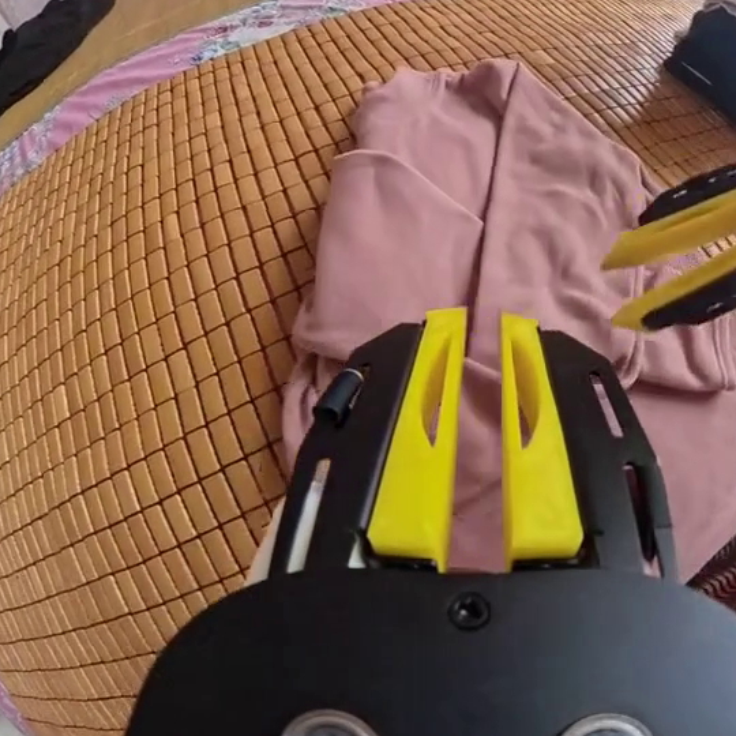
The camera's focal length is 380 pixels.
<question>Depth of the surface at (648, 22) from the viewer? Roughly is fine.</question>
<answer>~0.46 metres.</answer>
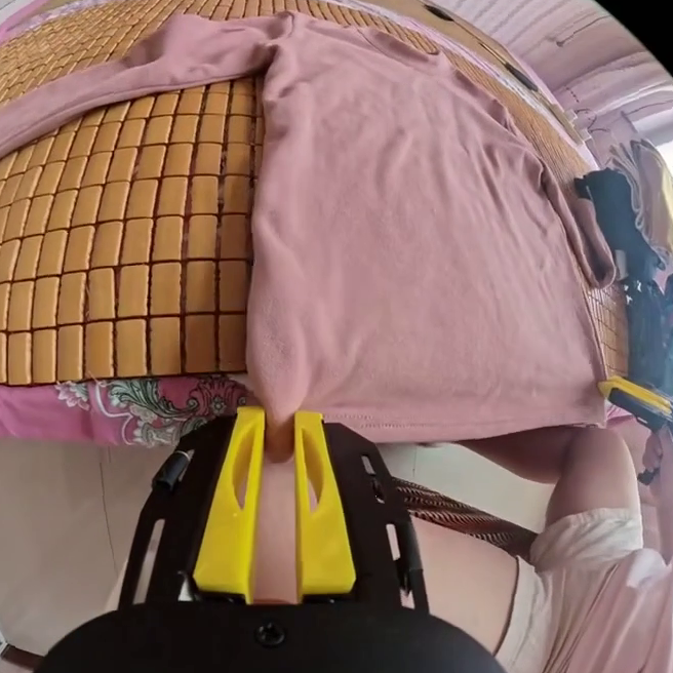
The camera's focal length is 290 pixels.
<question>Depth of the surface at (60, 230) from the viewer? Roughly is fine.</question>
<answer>~0.16 metres.</answer>
